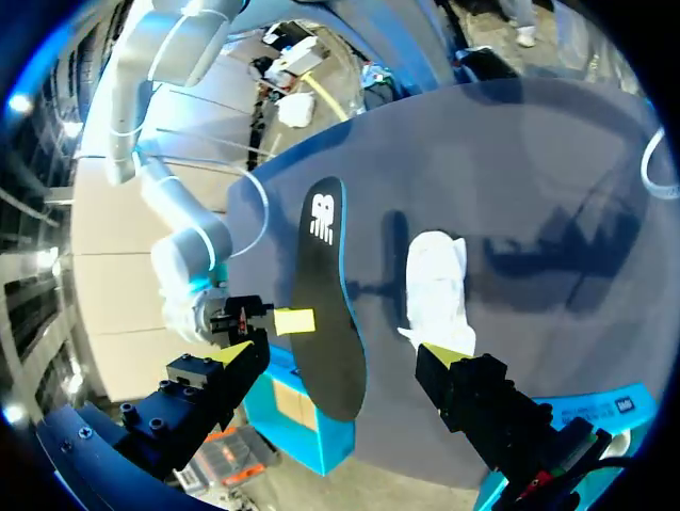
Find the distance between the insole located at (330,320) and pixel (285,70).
2.543 m

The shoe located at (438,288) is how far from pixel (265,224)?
0.582 m

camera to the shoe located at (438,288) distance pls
0.308 m

